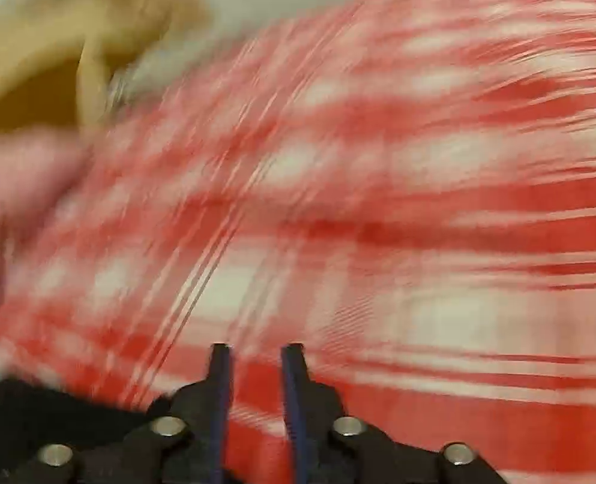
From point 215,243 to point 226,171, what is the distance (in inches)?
5.13

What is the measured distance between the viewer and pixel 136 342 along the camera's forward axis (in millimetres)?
271

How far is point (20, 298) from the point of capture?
0.448 m

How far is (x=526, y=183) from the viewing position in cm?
23.2

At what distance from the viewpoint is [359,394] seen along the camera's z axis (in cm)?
17.9

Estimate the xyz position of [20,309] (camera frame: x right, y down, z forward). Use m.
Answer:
(-0.401, 0.096, 0.420)

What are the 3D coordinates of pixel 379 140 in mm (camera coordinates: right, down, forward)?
(82, -100, 351)

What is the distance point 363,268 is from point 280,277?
0.197ft

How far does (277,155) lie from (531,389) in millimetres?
333

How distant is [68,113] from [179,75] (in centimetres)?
40.3

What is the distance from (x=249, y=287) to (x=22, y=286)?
0.458m

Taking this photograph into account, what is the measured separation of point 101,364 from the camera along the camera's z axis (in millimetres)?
267

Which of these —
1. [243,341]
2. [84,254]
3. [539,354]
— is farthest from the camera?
[84,254]

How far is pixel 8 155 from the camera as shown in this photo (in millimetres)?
610

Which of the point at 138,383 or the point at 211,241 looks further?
the point at 211,241

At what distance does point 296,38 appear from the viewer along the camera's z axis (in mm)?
892

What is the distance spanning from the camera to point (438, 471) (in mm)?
66

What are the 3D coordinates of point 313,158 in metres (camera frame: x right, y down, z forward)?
(0.016, -0.084, 0.365)

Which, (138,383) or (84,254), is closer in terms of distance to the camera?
(138,383)

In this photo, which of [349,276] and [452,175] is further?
[452,175]

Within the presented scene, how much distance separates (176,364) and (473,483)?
22.0 cm

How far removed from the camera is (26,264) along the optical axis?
21.00 inches

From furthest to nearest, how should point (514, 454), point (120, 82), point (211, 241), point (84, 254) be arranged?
point (120, 82)
point (84, 254)
point (211, 241)
point (514, 454)
